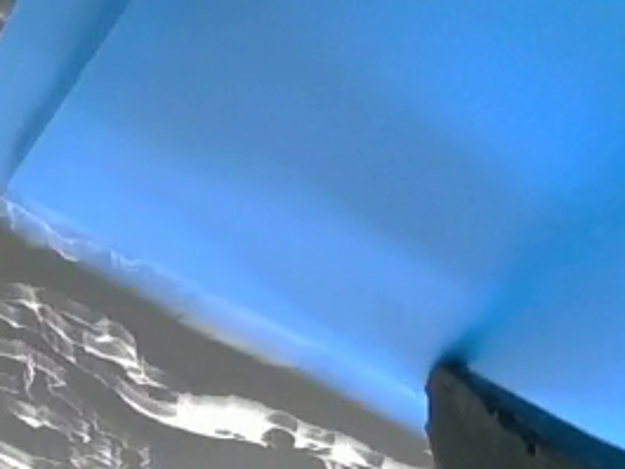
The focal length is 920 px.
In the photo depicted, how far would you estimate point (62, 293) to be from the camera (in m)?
0.165

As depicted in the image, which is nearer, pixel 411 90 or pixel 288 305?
pixel 411 90

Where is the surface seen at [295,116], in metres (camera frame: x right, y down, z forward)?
(-0.002, -0.015, 0.116)

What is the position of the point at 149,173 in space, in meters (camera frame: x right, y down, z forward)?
(-0.024, -0.009, 0.131)

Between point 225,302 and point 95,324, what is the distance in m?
0.031

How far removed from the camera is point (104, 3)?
0.353 ft

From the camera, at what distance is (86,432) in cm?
21.8

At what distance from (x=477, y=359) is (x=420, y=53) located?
0.062m

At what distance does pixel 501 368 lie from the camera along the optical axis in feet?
0.493

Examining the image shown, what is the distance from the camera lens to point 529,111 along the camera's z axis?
0.107m

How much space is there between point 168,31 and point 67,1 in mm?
13

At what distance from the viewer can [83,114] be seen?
12.4cm

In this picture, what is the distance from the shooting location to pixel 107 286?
0.160 m

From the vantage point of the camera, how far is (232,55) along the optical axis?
0.109 m

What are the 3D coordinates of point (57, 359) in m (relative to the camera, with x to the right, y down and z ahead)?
(-0.054, 0.026, 0.188)

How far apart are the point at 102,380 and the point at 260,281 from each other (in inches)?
2.46

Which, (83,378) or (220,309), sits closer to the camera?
(220,309)

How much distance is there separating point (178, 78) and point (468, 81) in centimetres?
3.5

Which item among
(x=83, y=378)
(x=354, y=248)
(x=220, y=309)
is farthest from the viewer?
(x=83, y=378)

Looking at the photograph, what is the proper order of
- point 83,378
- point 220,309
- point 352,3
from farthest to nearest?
point 83,378 → point 220,309 → point 352,3

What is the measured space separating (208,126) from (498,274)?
0.150 ft

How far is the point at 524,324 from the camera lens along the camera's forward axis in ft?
0.460
